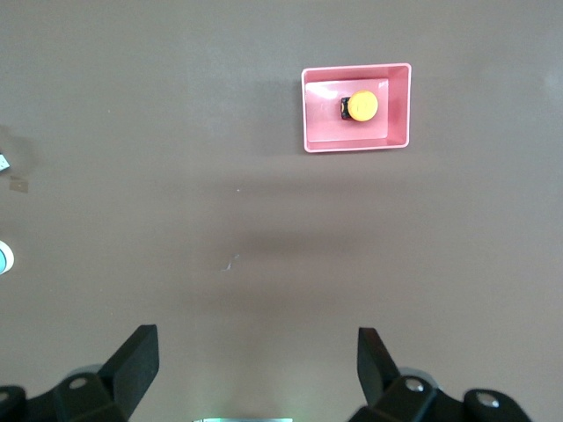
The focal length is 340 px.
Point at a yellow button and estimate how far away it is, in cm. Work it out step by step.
Position in the image: (362, 103)
Endpoints: (347, 105), (377, 105)
Size in pixels = 377 - 347 = 30 px
Real size ≈ 3.9 cm
Distance from the camera = focal length · real size / size in pixels = 340 · 3.9 / 30 = 44.2 cm
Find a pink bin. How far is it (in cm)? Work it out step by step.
Position in the image: (325, 85)
Endpoints: (303, 110), (409, 105)
Size in pixels = √((409 - 303)² + (110 - 105)²) = 106 px
Real size ≈ 15.2 cm
Distance from the camera = focal length · real size / size in pixels = 340 · 15.2 / 106 = 48.8 cm
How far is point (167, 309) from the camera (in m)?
0.60
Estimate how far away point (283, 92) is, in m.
0.51
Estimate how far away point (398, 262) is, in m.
0.59
